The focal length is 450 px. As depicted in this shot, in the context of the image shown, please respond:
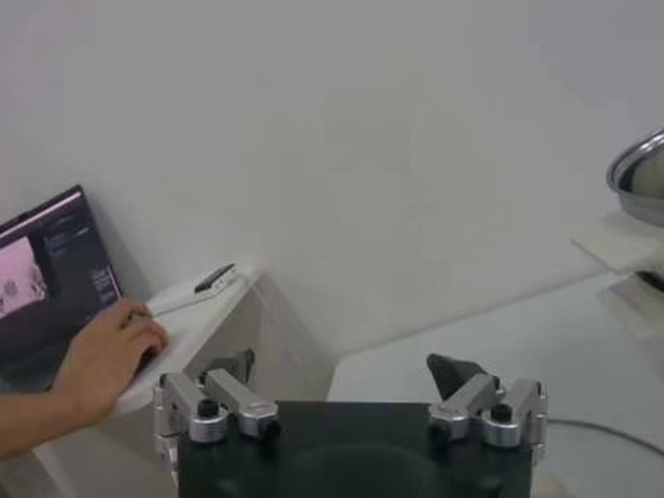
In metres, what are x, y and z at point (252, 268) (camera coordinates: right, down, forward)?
(-0.133, 0.032, 0.736)

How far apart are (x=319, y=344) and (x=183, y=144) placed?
40.1 centimetres

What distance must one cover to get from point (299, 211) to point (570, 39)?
433 mm

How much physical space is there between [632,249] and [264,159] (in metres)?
0.511

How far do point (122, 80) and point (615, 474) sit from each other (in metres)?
0.783

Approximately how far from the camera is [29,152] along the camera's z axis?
746mm

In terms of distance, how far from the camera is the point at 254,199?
27.87 inches

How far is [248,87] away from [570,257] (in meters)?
0.537

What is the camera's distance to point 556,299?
0.641 metres

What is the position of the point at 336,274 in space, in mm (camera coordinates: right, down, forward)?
(6, 41, 726)

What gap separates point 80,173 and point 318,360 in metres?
0.518

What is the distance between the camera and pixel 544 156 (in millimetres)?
619

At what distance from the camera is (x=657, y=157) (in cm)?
40.1

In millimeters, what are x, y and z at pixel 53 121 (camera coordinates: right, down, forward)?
(-460, -210, 721)

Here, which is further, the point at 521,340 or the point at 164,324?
the point at 164,324

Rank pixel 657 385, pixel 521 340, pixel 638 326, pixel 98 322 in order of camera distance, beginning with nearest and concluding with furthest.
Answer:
pixel 638 326
pixel 657 385
pixel 98 322
pixel 521 340

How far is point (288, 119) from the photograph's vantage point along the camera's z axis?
659 millimetres

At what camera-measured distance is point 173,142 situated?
70.0 cm

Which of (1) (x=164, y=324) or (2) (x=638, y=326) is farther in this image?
(1) (x=164, y=324)

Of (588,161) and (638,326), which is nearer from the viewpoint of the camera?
(638,326)

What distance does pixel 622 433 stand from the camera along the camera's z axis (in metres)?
0.399

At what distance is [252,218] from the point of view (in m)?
0.719

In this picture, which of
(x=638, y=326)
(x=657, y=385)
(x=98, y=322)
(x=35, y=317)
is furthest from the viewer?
(x=35, y=317)
